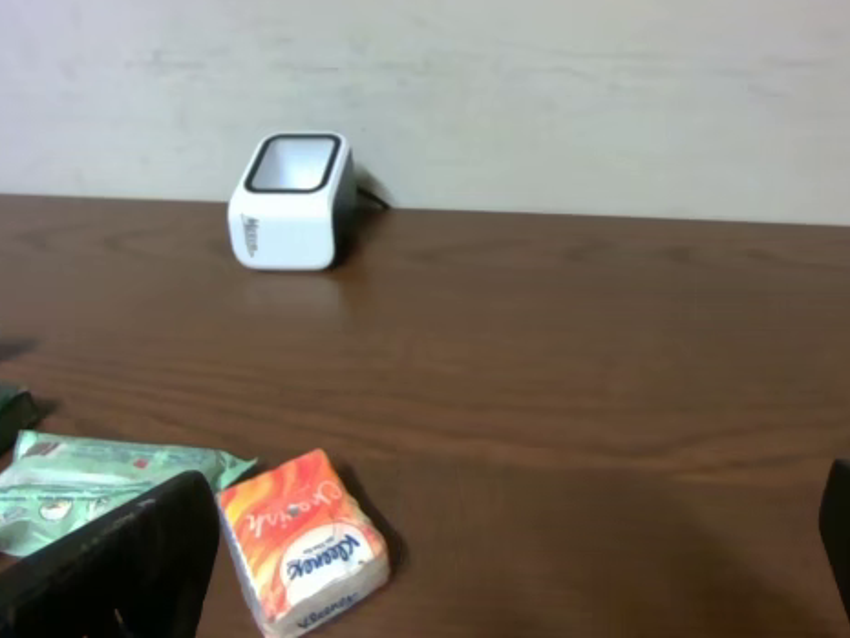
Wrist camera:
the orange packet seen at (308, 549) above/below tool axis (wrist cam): 12 cm down
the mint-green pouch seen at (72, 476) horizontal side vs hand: left
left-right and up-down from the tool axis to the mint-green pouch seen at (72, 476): 20 cm left, 12 cm down
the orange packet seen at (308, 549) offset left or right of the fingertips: 8 cm left
